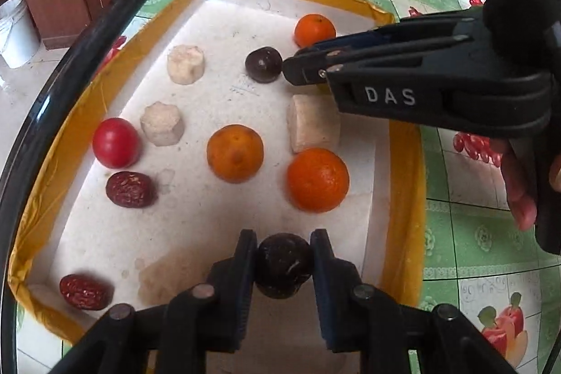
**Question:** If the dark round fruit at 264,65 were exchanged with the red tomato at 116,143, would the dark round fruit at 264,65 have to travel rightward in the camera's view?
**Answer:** No.

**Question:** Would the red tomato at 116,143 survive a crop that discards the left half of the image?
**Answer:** No.

